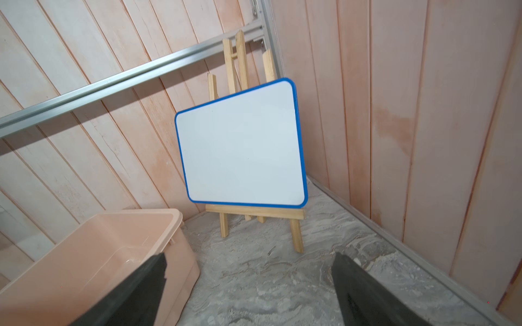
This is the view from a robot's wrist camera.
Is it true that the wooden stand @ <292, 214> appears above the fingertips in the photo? yes
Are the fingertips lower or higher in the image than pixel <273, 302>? higher
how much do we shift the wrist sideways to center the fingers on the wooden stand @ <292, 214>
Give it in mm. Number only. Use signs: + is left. -70
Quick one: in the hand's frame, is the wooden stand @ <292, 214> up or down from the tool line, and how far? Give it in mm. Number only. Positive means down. 130
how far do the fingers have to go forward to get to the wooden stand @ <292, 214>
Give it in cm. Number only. 18.1
